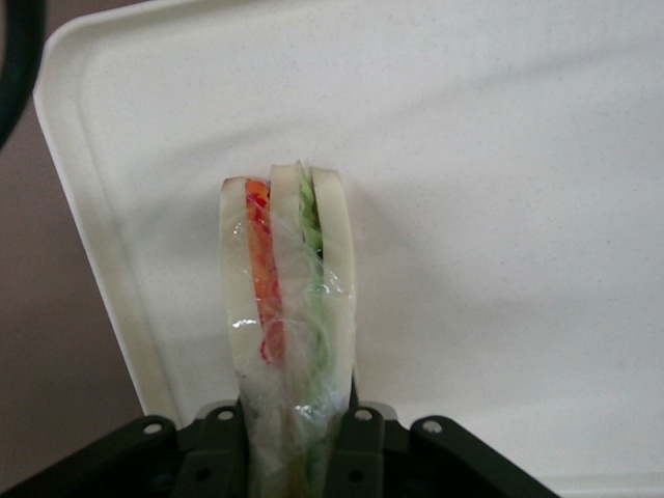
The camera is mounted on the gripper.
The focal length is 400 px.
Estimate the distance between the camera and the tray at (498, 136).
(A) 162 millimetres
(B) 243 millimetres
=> (A) 162 millimetres
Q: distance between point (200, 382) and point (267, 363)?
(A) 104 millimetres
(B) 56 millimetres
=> (A) 104 millimetres
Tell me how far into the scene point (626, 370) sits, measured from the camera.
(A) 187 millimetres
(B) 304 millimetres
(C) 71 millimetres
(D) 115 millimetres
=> (A) 187 millimetres
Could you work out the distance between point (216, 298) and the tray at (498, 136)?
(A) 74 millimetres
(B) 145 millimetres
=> (B) 145 millimetres
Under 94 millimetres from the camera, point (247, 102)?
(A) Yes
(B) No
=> (B) No
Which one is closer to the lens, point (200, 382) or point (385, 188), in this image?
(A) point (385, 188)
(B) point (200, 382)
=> (A) point (385, 188)
